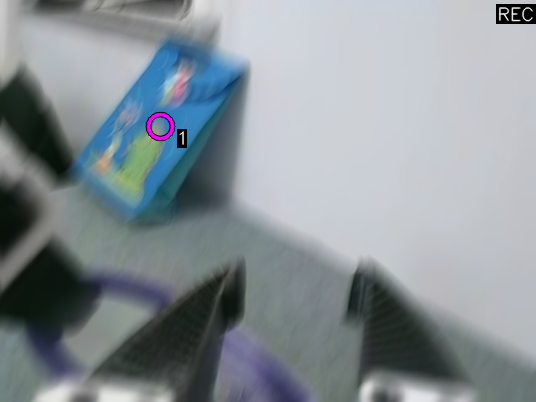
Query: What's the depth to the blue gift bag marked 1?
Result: approximately 56.4 centimetres
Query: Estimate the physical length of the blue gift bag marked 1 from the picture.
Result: approximately 26.6 centimetres
